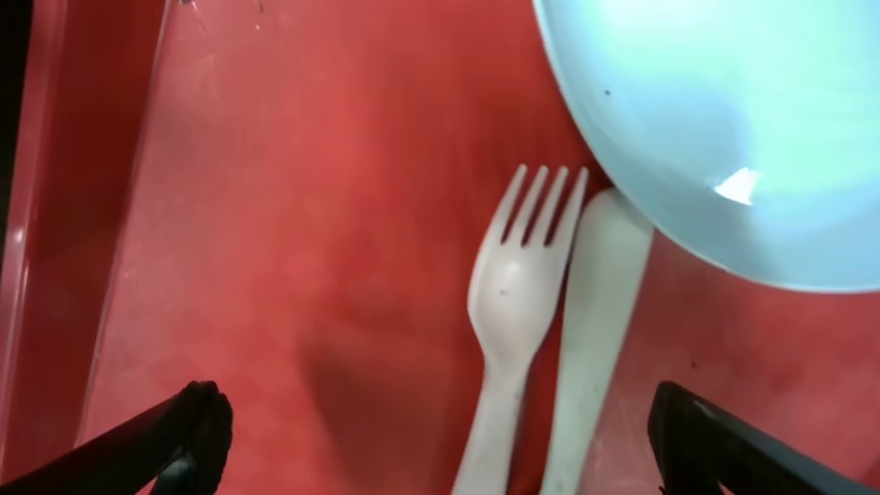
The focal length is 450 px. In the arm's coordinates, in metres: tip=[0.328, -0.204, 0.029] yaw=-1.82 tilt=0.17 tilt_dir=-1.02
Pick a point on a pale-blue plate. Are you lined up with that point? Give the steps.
Pale-blue plate: at (715, 124)
Going straight down, the gripper lands at: (422, 321)
Error right in the image ≈ 0.077 m
Error up in the image ≈ 0.057 m
Image right, in the arm's axes = (cos(yaw), sin(yaw)) = (cos(-1.82), sin(-1.82)) = (-0.247, -0.969)
Image up, in the arm's axes = (-sin(yaw), cos(yaw)) = (0.969, -0.247)
Move = error right × image right + error up × image up = 0.077 × (-0.247, -0.969) + 0.057 × (0.969, -0.247) = (0.036, -0.089) m
Target = tip + move = (0.328, -0.204) + (0.036, -0.089) = (0.364, -0.293) m
Distance to move = √(0.036² + (-0.089)²) = 0.096 m
Lined up (within 0.02 m)? 0.096 ≥ 0.02, so no
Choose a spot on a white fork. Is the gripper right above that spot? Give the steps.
White fork: at (516, 303)
Going straight down, the gripper lands at: (422, 321)
Error right in the image ≈ 0.026 m
Error up in the image ≈ 0.009 m
Image right, in the arm's axes = (cos(yaw), sin(yaw)) = (cos(-1.82), sin(-1.82)) = (-0.247, -0.969)
Image up, in the arm's axes = (-sin(yaw), cos(yaw)) = (0.969, -0.247)
Move = error right × image right + error up × image up = 0.026 × (-0.247, -0.969) + 0.009 × (0.969, -0.247) = (0.002, -0.027) m
Target = tip + move = (0.328, -0.204) + (0.002, -0.027) = (0.330, -0.231) m
Distance to move = √(0.002² + (-0.027)²) = 0.027 m
Lined up (within 0.02 m)? 0.027 ≥ 0.02, so no
